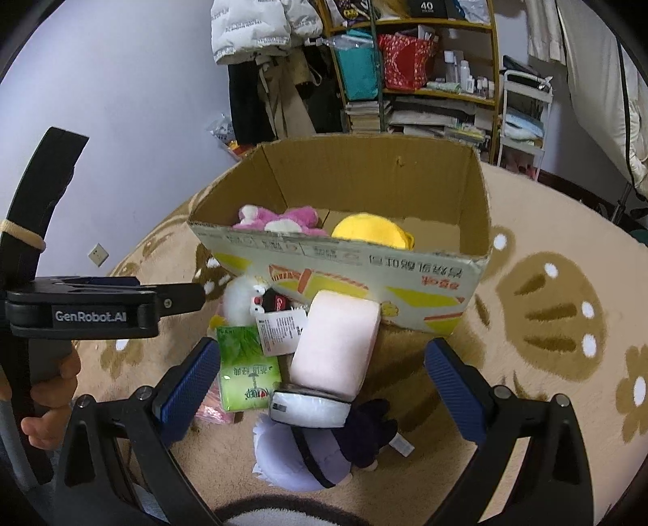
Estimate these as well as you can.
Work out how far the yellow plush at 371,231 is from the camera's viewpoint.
0.232 m
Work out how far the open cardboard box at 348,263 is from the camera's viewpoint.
0.159 m
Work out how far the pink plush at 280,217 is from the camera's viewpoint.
0.269 m
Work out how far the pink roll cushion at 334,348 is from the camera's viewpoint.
0.168 m
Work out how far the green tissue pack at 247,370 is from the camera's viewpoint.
0.184 m
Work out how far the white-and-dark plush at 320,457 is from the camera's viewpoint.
0.131 m
